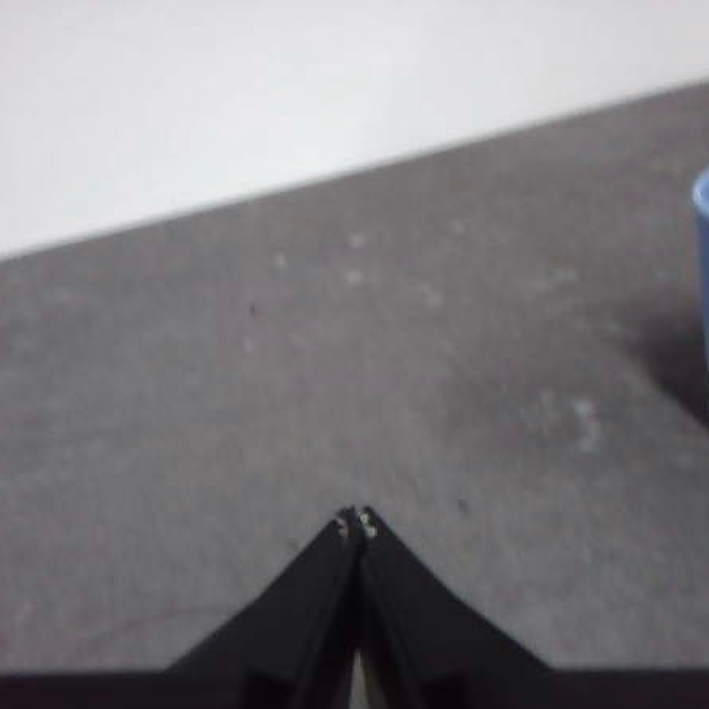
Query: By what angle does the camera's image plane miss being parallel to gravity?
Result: 30°.
